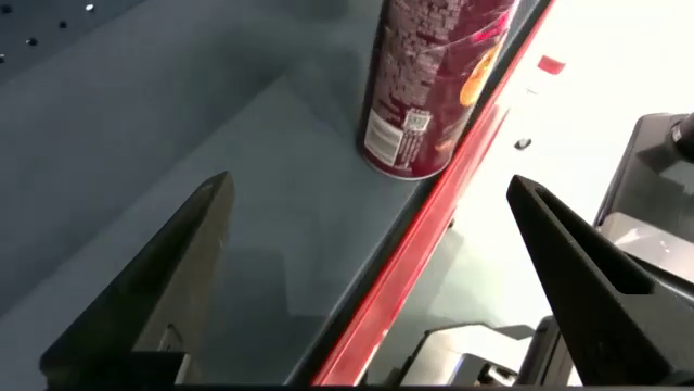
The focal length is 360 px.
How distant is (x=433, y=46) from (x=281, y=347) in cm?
15.8

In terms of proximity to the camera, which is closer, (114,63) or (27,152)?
(27,152)

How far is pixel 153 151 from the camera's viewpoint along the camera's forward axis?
233mm

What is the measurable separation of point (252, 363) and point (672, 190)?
48.8cm

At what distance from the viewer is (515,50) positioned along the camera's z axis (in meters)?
0.312

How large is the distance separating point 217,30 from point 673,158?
1.711ft

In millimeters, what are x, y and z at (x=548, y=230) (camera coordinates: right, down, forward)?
(59, 8, 104)

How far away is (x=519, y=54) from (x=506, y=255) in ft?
3.205

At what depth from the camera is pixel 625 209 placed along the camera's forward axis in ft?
1.361

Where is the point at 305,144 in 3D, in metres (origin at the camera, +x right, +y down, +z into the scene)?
(-0.028, -0.041, 0.244)

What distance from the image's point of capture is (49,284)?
18.7 centimetres

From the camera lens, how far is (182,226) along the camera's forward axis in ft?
0.306

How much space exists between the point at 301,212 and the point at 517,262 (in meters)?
1.125

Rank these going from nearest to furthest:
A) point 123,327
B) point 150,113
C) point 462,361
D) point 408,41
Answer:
point 123,327, point 408,41, point 150,113, point 462,361

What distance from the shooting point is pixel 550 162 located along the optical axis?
1.432 m

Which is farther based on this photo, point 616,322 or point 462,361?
point 462,361

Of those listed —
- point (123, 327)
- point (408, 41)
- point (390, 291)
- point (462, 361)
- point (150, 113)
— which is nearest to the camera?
point (123, 327)

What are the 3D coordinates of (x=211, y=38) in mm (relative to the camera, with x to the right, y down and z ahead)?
(-111, -137, 292)

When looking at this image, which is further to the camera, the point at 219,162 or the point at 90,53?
the point at 90,53

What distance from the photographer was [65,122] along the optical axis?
241 millimetres

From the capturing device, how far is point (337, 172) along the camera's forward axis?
234 millimetres

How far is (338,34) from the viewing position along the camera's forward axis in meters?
0.305

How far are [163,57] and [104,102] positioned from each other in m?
0.059
